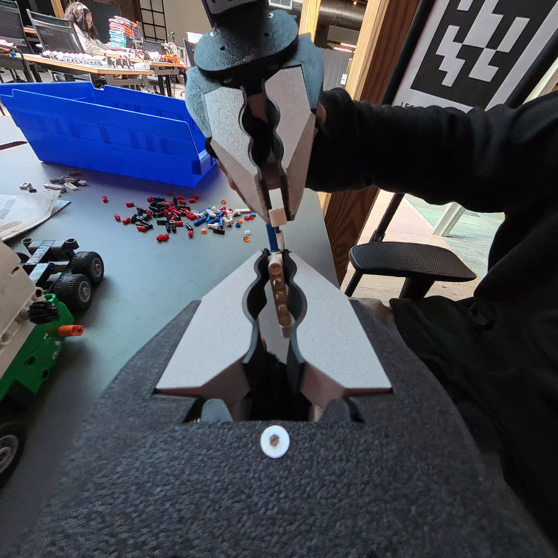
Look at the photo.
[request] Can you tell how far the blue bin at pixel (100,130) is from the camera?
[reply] 0.358 meters
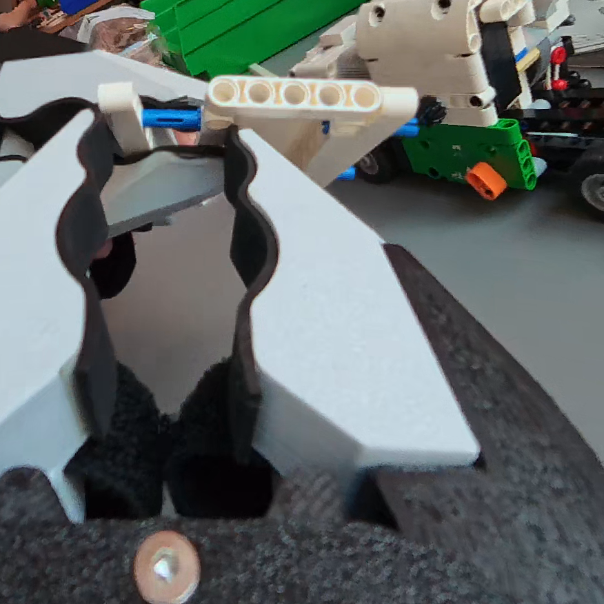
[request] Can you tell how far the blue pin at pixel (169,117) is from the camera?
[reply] 0.139 meters
